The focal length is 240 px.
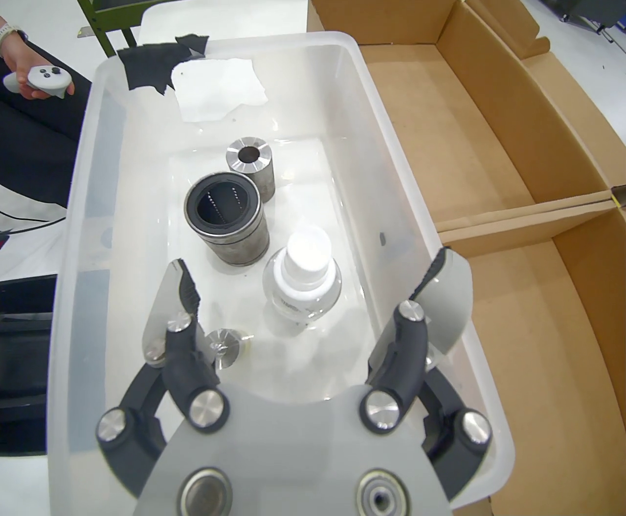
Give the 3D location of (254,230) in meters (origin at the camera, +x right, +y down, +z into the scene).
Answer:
(-0.036, -0.013, 0.164)

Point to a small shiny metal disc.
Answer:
(226, 344)

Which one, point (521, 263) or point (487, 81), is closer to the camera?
point (521, 263)

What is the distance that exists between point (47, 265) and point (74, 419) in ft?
1.695

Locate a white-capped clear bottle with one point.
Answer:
(303,279)

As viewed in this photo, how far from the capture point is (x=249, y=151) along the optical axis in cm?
19.6

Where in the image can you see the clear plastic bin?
[407, 194]

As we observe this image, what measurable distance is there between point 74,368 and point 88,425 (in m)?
0.029

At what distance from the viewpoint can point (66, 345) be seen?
10.0 cm

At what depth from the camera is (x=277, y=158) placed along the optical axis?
25.3 cm

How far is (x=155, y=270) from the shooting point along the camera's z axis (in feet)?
0.672

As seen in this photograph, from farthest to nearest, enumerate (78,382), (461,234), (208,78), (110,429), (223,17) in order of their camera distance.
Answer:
(223,17) > (208,78) > (461,234) > (78,382) > (110,429)

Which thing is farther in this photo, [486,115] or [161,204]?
[486,115]

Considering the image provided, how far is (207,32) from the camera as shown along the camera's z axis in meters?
0.325

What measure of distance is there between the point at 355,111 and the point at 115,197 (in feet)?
0.613

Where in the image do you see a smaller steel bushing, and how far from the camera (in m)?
(249, 166), 0.189 m

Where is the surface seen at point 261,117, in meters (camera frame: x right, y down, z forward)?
(-0.043, -0.131, 0.229)

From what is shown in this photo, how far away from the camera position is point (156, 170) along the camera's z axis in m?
0.236

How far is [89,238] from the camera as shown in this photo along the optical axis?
12.5 centimetres

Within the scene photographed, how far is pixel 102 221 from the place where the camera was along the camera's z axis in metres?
0.140

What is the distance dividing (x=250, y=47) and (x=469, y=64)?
300mm

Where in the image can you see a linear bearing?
(229, 230)

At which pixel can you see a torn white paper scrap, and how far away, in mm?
[221,89], 195 mm
